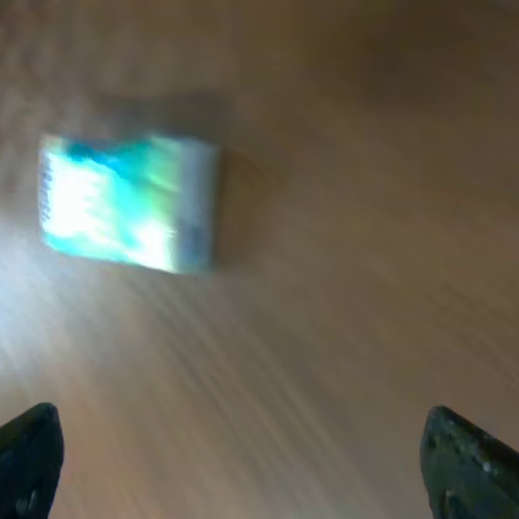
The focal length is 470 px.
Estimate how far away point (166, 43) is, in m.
0.217
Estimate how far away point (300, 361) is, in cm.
18.0
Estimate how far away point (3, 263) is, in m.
0.267
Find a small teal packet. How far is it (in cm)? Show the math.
Location: (126, 193)
Endpoints: (122, 261), (129, 142)
Size in the image = √((129 - 122)² + (261 - 142)²) = 119 px
Physical size ≈ 4.7 cm
Distance from the camera = focal length × physical size / size in the image = 470 × 4.7 / 119 = 18.6 cm
